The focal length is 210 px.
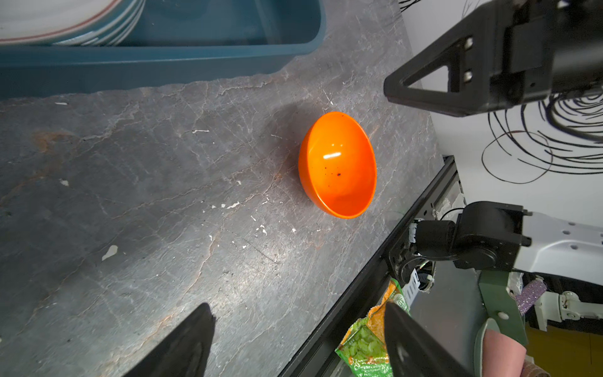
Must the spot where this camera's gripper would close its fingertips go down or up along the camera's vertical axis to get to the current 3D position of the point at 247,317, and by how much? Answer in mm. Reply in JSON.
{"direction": "down", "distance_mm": 67}

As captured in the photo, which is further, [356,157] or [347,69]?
[347,69]

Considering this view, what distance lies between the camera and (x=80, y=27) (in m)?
0.125

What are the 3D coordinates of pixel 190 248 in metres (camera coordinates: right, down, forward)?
(-0.098, 0.047, 0.188)

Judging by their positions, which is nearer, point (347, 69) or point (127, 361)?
point (127, 361)

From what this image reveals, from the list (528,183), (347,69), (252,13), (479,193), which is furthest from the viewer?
(479,193)

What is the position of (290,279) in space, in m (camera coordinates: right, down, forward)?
(-0.011, 0.095, 0.246)

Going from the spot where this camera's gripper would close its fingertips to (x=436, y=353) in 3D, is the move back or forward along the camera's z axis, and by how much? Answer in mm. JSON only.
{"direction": "back", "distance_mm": 30}

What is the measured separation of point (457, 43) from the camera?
0.516ft

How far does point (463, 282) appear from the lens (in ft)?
1.747

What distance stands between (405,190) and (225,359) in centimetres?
38.4

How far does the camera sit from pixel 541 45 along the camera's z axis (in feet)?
0.432

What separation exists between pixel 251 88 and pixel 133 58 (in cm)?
13.5

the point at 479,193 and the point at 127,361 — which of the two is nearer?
the point at 127,361

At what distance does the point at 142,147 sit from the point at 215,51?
0.097m

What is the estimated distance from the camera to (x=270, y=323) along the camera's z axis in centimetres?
22.6

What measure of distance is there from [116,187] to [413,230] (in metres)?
0.421

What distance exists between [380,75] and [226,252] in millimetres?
399

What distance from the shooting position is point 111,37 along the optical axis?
5.41 inches

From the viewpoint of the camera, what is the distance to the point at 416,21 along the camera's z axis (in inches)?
20.06

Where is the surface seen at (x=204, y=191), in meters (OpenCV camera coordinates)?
(-0.091, -0.001, 0.200)

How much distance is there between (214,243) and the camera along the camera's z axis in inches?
7.91

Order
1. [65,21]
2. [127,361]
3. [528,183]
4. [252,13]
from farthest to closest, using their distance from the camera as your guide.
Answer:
[528,183] → [252,13] → [127,361] → [65,21]

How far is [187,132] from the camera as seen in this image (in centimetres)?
19.6

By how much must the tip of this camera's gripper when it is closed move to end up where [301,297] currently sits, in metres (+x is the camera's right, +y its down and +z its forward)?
(0.003, 0.067, 0.159)

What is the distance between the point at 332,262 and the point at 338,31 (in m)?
0.336

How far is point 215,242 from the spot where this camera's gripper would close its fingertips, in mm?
134
